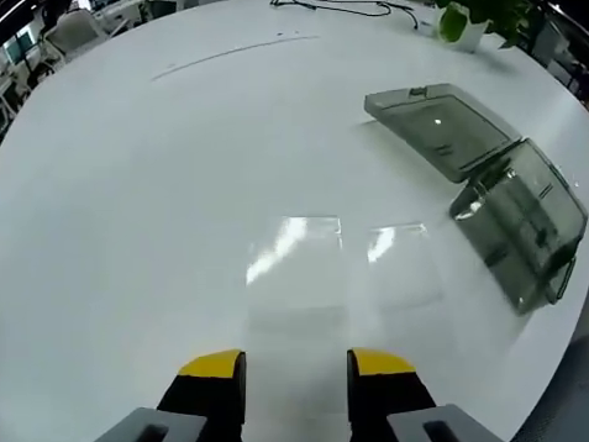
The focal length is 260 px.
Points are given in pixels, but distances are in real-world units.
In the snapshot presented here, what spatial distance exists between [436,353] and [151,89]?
429mm

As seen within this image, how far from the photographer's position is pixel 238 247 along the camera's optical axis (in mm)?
171

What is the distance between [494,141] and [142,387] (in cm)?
37.3

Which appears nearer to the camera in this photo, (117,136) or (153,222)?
(153,222)

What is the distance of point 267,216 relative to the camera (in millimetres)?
184

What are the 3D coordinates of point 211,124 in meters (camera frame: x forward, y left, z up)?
(0.240, 0.082, 0.098)

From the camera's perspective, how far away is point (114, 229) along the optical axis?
0.177 m

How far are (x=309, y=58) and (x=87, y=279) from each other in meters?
0.377

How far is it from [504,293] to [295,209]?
18.2 centimetres

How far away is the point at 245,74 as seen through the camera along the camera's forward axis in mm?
297

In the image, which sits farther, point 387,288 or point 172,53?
point 172,53

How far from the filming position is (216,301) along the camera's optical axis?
0.152 meters

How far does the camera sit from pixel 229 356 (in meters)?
0.097

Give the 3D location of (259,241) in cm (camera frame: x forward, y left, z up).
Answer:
(17.4, 2.3, -1.4)

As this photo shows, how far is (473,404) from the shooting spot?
0.365ft

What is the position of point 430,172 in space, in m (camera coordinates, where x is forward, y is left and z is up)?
(0.213, -0.124, 0.046)

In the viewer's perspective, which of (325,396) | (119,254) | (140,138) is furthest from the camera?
(140,138)

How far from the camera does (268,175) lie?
20.4 cm

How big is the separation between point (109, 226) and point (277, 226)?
0.468 ft

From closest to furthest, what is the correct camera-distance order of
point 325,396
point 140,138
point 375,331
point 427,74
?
point 325,396, point 375,331, point 140,138, point 427,74

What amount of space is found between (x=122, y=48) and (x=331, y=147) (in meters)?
0.646

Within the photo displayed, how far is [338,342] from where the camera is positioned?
0.459ft

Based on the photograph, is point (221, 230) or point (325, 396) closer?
point (325, 396)
